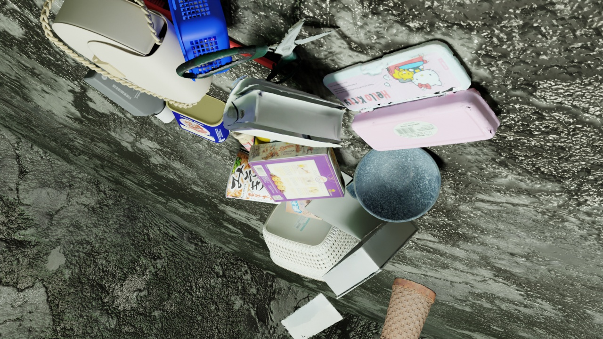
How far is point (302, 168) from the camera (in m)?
0.78
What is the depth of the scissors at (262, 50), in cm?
53.7
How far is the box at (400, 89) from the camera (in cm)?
56.2
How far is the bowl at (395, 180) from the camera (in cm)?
71.6
